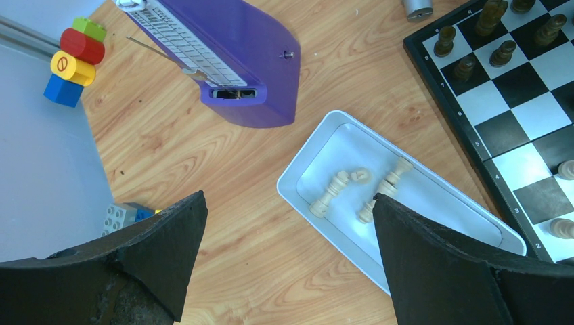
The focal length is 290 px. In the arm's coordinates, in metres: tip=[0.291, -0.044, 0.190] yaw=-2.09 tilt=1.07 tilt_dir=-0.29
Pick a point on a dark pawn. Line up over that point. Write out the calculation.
Dark pawn: pixel (501, 57)
Spot straight below the gripper: (352, 202)
Error right in the picture ≈ 0.136 m
Error up in the picture ≈ 0.125 m
Picture right, in the arm's axes = (cos(yaw), sin(yaw)) = (cos(-2.09), sin(-2.09)) = (-0.496, -0.868)
Picture up, in the arm's axes = (-sin(yaw), cos(yaw)) = (0.868, -0.496)
Move = error right · picture right + error up · picture up = 0.136 · (-0.496, -0.868) + 0.125 · (0.868, -0.496) = (0.041, -0.180) m
Goal = tip + move = (0.291, -0.044) + (0.041, -0.180) = (0.332, -0.224) m
Length of the move = √(0.041² + (-0.180)²) = 0.185 m
Lined up to begin with (within 0.02 m)? 0.185 ≥ 0.02, so no
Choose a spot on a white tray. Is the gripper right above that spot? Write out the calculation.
White tray: pixel (343, 147)
Spot straight below the gripper: (352, 202)
Error right in the picture ≈ -0.009 m
Error up in the picture ≈ 0.060 m
Picture right, in the arm's axes = (cos(yaw), sin(yaw)) = (cos(-2.09), sin(-2.09)) = (-0.496, -0.868)
Picture up, in the arm's axes = (-sin(yaw), cos(yaw)) = (0.868, -0.496)
Move = error right · picture right + error up · picture up = -0.009 · (-0.496, -0.868) + 0.060 · (0.868, -0.496) = (0.057, -0.022) m
Goal = tip + move = (0.291, -0.044) + (0.057, -0.022) = (0.348, -0.066) m
Length of the move = √(0.057² + (-0.022)²) = 0.061 m
Lined up (within 0.02 m)? 0.061 ≥ 0.02, so no
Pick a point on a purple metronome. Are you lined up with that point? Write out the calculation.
Purple metronome: pixel (232, 47)
Spot straight below the gripper: (352, 202)
Error right in the picture ≈ -0.074 m
Error up in the picture ≈ 0.125 m
Picture right, in the arm's axes = (cos(yaw), sin(yaw)) = (cos(-2.09), sin(-2.09)) = (-0.496, -0.868)
Picture up, in the arm's axes = (-sin(yaw), cos(yaw)) = (0.868, -0.496)
Move = error right · picture right + error up · picture up = -0.074 · (-0.496, -0.868) + 0.125 · (0.868, -0.496) = (0.145, 0.002) m
Goal = tip + move = (0.291, -0.044) + (0.145, 0.002) = (0.436, -0.042) m
Length of the move = √(0.145² + 0.002²) = 0.145 m
Lined up (within 0.02 m)? 0.145 ≥ 0.02, so no
